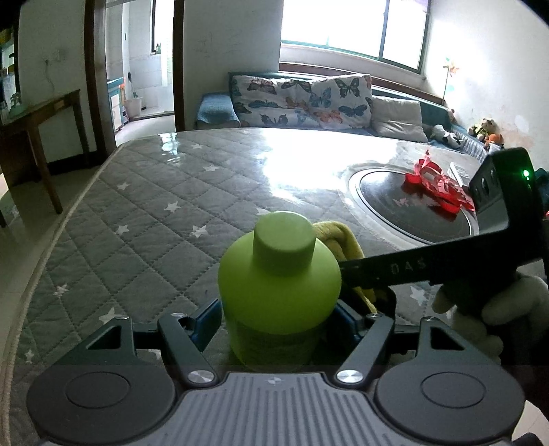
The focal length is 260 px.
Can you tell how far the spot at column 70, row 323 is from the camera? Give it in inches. 6.9 in
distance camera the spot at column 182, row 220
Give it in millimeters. 302 mm
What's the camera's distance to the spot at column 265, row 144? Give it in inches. 20.0 in
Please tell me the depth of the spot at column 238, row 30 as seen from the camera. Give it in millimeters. 1411 mm
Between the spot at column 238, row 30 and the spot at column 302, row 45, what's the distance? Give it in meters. 1.052 m
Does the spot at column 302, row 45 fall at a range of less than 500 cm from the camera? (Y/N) Y
